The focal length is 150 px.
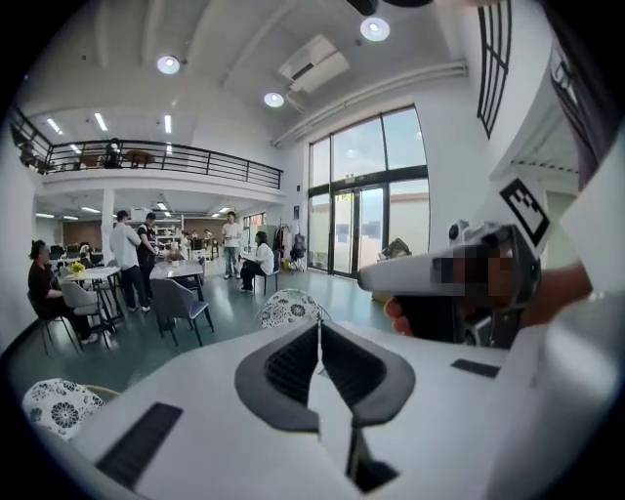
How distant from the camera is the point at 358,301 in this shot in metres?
2.524

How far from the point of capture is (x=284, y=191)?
5088 mm

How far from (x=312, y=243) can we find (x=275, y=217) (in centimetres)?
196.5

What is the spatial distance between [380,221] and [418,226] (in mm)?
860

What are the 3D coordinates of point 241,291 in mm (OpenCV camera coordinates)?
(-1481, 860, 2746)

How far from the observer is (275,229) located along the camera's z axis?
483.3cm

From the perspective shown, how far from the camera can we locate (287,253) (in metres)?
4.452

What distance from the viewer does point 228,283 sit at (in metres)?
3.142

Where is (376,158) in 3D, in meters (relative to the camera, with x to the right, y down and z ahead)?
(1.494, -2.201, 3.103)

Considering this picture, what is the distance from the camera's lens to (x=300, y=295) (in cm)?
97.3

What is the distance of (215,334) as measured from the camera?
4.570 ft

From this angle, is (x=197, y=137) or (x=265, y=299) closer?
(x=265, y=299)

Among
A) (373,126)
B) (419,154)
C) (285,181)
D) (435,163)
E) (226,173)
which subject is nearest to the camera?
(435,163)

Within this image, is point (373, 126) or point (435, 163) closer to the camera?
point (435, 163)

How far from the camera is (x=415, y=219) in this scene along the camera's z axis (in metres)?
2.730

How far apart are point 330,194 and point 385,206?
5.315 ft

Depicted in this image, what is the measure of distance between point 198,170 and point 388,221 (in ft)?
17.231

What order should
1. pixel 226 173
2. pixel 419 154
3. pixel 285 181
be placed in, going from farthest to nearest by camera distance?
pixel 285 181 → pixel 226 173 → pixel 419 154

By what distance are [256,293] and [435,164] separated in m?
4.263

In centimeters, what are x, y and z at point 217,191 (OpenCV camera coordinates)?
(-274.7, -161.5, 356.0)

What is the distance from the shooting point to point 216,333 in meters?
1.415

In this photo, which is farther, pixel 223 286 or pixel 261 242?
pixel 223 286

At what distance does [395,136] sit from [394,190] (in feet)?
4.469
